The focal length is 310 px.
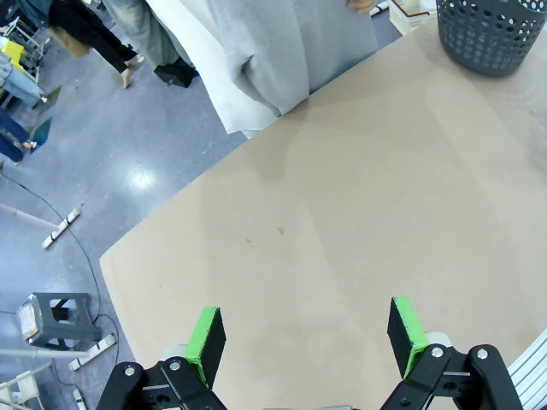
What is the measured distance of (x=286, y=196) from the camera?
1.695 feet

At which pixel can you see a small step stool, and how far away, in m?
(59, 312), 1.576 m

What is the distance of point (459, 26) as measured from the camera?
399mm

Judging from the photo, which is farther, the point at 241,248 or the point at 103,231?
the point at 103,231

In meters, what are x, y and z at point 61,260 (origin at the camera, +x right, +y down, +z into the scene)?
(-1.498, 0.366, 1.813)

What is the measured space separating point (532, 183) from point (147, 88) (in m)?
2.289

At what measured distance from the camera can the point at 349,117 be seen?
20.66 inches

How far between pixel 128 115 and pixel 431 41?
2030 mm

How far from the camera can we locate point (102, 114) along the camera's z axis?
210.9 centimetres

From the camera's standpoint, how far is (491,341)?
34.8 centimetres

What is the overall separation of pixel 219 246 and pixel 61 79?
11.062ft

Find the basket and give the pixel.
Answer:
(497, 33)

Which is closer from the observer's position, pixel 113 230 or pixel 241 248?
pixel 241 248

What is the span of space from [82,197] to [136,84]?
0.948 meters

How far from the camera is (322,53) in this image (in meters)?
0.509

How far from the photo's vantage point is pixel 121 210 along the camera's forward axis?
1746 millimetres

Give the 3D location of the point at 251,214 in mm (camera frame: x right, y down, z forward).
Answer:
(-35, 11, 525)

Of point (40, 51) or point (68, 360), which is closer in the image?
point (68, 360)

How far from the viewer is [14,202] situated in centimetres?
226.7
